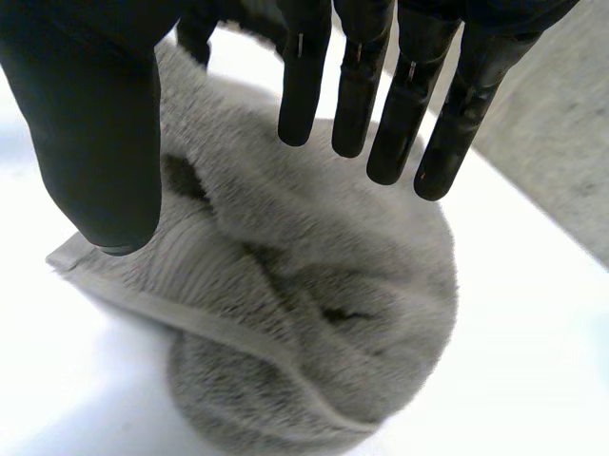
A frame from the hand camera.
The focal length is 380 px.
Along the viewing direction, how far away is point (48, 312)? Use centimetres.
About 19.2 cm.
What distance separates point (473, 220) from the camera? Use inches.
18.6 in, roughly.
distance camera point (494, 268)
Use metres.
I'd estimate 0.413 m.
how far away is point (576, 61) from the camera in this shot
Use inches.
About 23.6 in.
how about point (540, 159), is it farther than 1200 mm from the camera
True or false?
false
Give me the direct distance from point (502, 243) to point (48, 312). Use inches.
Estimated: 18.6 in.
